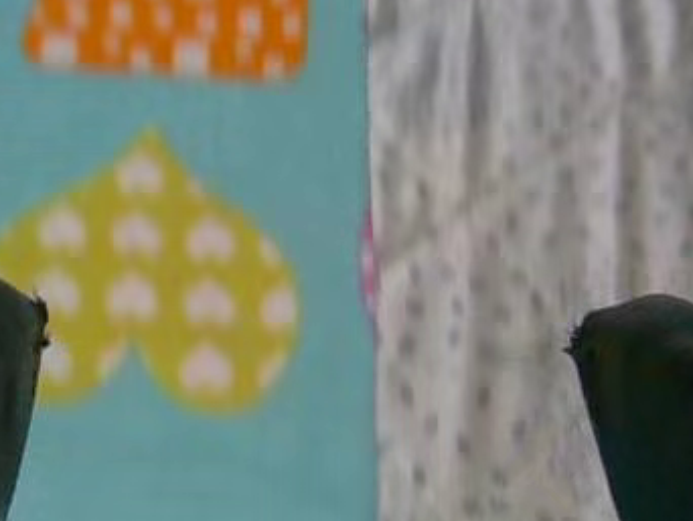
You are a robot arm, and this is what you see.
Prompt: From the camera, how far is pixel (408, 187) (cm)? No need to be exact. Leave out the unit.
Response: 38

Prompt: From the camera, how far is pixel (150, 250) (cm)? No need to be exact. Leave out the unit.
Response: 34

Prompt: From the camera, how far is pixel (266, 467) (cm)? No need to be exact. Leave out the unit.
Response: 31

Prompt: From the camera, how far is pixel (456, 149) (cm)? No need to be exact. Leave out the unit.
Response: 39

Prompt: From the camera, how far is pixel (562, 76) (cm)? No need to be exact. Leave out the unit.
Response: 42

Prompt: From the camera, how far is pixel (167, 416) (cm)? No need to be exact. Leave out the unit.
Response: 31

